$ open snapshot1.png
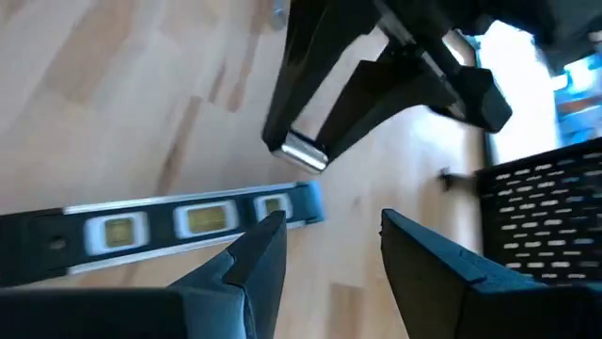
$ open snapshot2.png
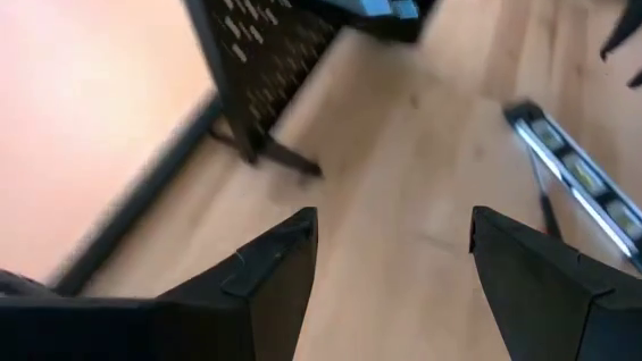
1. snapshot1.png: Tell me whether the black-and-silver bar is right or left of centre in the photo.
left
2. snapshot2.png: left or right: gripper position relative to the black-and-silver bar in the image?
left
